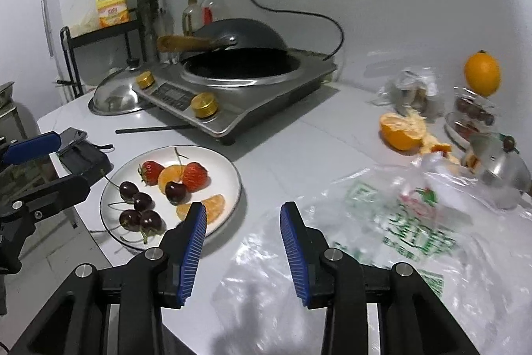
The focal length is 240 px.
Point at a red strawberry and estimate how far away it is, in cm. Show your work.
Location: (195, 175)
Opposite edges: (186, 165), (202, 187)
Size in pixels = √((202 − 186)² + (187 − 165)²) = 27 px
Actual size ≈ 3.6 cm
Distance from the camera = focal length × actual size ÷ size in pixels = 240 × 3.6 ÷ 27 = 32.0 cm
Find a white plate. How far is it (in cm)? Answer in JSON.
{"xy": [223, 182], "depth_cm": 31.5}
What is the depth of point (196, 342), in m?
0.162
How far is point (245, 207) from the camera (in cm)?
30.2
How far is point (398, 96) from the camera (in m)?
0.483
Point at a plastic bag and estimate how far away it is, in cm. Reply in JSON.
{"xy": [419, 221], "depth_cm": 24.2}
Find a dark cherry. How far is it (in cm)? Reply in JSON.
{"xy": [175, 191], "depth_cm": 28.6}
